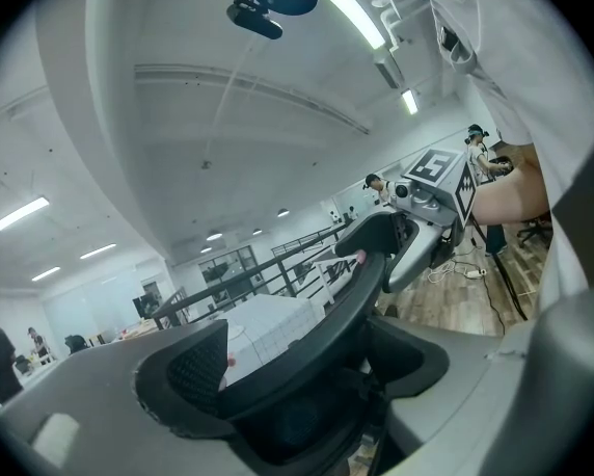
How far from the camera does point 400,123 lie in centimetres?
353.2

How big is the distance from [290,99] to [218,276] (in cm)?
664.7

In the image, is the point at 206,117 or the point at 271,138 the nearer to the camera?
the point at 206,117

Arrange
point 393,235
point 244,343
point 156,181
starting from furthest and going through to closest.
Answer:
point 156,181
point 244,343
point 393,235

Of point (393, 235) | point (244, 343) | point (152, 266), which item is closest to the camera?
point (393, 235)

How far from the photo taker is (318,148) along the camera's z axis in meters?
4.331

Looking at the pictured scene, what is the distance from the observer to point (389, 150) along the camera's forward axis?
4.073m

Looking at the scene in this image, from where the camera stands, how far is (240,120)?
7.630ft

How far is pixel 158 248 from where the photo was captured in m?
3.055

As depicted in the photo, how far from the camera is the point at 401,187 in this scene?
0.622 feet

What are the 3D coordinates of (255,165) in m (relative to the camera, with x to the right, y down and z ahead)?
(-1.070, -1.908, 3.832)

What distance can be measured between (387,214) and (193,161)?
3663 mm

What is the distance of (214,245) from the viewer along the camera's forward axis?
20.369ft

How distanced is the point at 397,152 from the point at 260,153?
13.161 feet

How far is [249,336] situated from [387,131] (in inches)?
225.68

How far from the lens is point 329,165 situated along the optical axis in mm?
5165

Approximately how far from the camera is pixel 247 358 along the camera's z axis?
0.644 meters

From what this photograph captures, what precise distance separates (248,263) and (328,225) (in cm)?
370.0

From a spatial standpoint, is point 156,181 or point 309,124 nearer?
point 156,181

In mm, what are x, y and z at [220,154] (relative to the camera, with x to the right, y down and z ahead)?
(-1609, -1784, 2889)

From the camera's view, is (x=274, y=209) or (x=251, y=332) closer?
(x=251, y=332)

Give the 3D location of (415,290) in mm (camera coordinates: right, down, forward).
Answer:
(1429, 627, 1586)

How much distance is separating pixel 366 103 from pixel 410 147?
6.590ft
